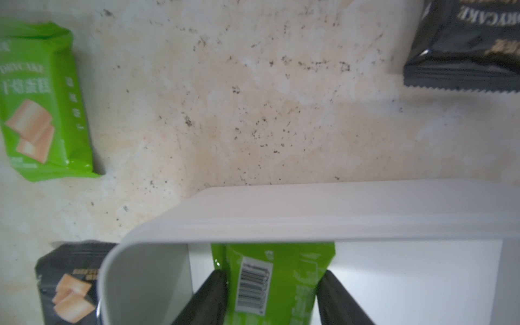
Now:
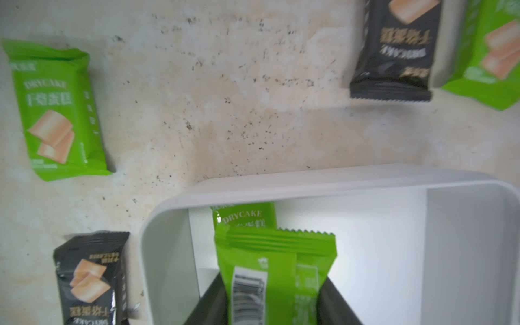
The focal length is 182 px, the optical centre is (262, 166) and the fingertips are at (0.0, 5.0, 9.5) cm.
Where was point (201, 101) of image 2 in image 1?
[204, 91]
